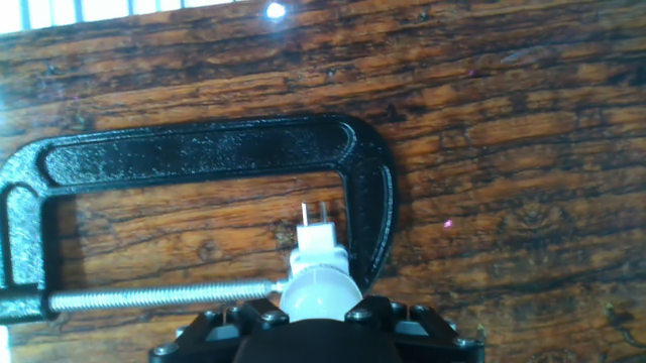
Prompt: What depth does the camera see pixel [202, 199] at, in inches?
Response: 13.7

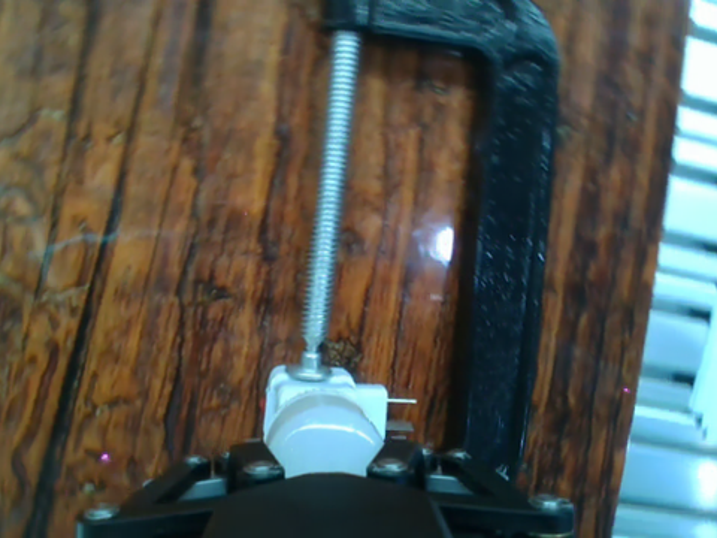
Prompt: What depth does the camera see pixel [139, 359] at, in inches?
Response: 13.6

